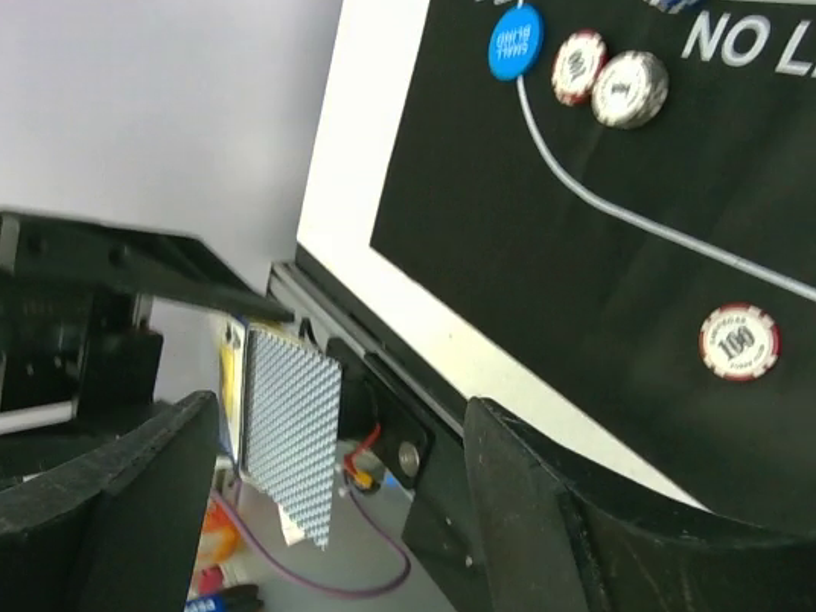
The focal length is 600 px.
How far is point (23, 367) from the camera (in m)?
0.266
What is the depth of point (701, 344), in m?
0.333
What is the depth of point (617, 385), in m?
0.383
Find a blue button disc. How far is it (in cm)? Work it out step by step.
Pixel: (516, 38)
Opposite edges: (516, 8), (516, 78)
Size in the image = 78 - 8 = 70 px
Real size ≈ 5.2 cm
Distance from the camera = focal length × real size / size in the image = 600 × 5.2 / 70 = 44.6 cm
